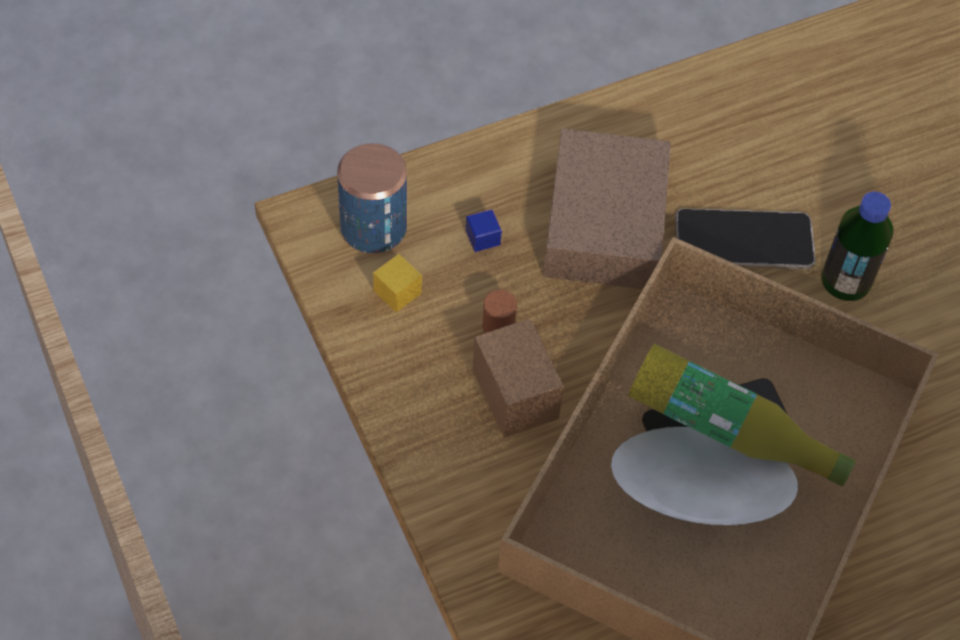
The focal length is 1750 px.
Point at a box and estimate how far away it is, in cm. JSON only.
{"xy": [517, 377], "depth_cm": 176.4}
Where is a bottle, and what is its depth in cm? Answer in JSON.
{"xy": [858, 248], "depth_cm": 182.9}
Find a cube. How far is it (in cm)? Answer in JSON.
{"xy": [483, 230], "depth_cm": 190.6}
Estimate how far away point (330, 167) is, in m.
3.127
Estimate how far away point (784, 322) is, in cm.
187.0
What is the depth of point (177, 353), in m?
2.913
